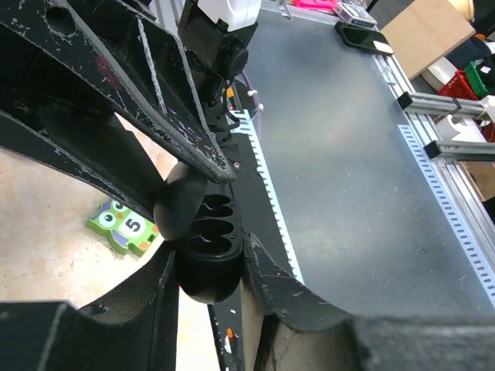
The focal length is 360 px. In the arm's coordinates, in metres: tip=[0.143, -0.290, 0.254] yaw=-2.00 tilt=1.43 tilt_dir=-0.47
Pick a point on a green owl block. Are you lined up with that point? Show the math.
Green owl block: at (115, 223)
Where the gripper would land if it went straight down: (212, 242)
Offset right in the image ≈ -0.036 m
Offset up in the image ≈ 0.111 m
Image right, in the arm's axes = (cos(yaw), sin(yaw)) = (cos(-2.00), sin(-2.00)) = (-0.416, -0.909)
Image up, in the arm's axes = (-sin(yaw), cos(yaw)) = (0.909, -0.416)
Move = offset right · image right + offset up · image up = -0.036 · (-0.416, -0.909) + 0.111 · (0.909, -0.416) = (0.116, -0.013) m
Target = tip + move = (0.143, -0.290) + (0.116, -0.013) = (0.259, -0.303) m
Distance to move = √(0.116² + (-0.013)²) = 0.117 m
Lined up (within 0.02 m)? 0.117 ≥ 0.02, so no
